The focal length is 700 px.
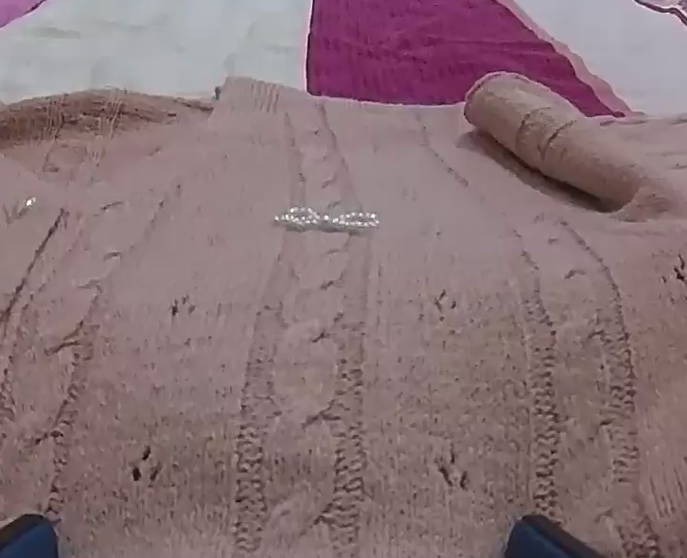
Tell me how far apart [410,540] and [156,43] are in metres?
0.451

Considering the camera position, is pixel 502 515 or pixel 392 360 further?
pixel 392 360

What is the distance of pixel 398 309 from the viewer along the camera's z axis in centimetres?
18.4

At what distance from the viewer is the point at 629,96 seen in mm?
406

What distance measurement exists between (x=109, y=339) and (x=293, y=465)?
2.50 inches

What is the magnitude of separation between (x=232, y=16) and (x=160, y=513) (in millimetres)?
503

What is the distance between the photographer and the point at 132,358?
0.168m

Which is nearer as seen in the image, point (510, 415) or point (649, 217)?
point (510, 415)

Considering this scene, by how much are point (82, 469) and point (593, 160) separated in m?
0.202

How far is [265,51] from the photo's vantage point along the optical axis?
47.3cm

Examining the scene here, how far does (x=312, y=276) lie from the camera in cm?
19.9

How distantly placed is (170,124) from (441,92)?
161mm

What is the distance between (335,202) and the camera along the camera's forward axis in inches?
10.15

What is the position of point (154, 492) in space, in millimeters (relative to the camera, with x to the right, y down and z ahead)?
(-39, 44, 138)

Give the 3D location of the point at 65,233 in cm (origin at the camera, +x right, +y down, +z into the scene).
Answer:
(-9.3, -1.7, 22.6)

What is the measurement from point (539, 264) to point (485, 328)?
0.035m

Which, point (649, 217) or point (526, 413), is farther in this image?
point (649, 217)

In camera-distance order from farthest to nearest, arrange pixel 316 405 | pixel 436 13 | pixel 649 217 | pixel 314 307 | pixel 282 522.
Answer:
pixel 436 13, pixel 649 217, pixel 314 307, pixel 316 405, pixel 282 522

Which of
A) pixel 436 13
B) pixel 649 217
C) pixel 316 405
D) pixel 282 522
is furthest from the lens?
pixel 436 13

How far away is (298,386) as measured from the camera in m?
0.160

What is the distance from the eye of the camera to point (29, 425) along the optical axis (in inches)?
6.06

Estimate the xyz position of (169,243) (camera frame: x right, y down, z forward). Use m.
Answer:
(-0.055, -0.012, 0.223)

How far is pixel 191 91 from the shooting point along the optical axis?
0.401m
